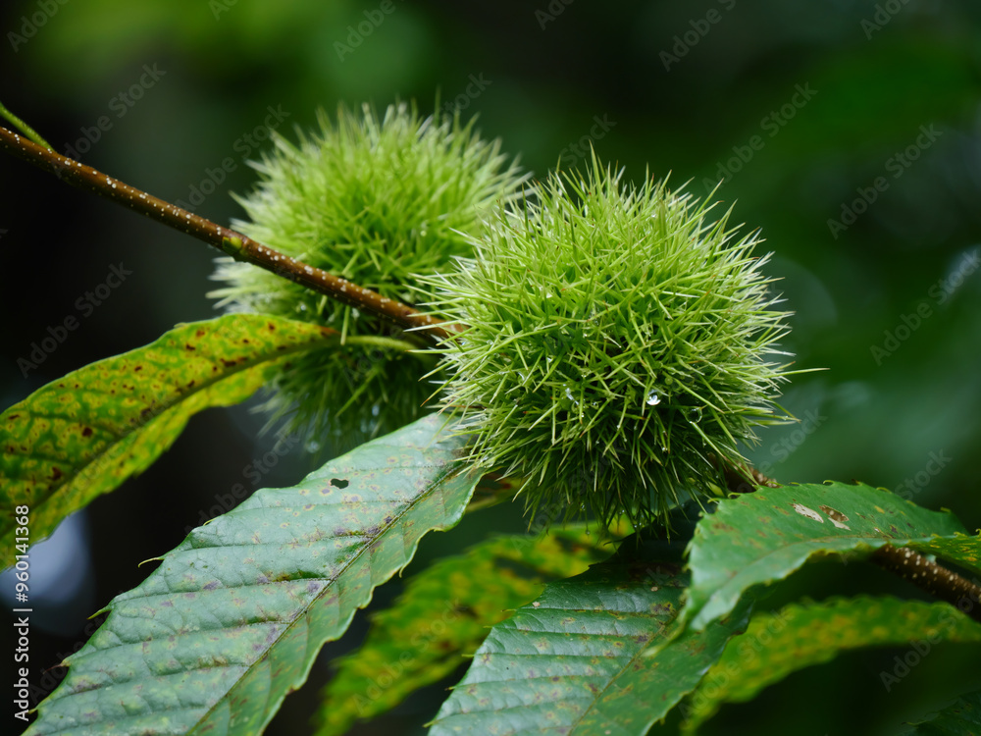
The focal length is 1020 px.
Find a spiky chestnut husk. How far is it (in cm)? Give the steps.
Pixel: (611, 345)
Edge pixels: (552, 175), (664, 513)
Span in the image = √((664 - 552)² + (513 - 175)²) = 356 px
Actual span ≈ 6.0 cm
Distance = focal length · actual span / span in the image = 1020 · 6.0 / 356 = 17.2 cm
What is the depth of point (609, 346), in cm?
17.0
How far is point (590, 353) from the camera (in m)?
0.17
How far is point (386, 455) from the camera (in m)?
0.18
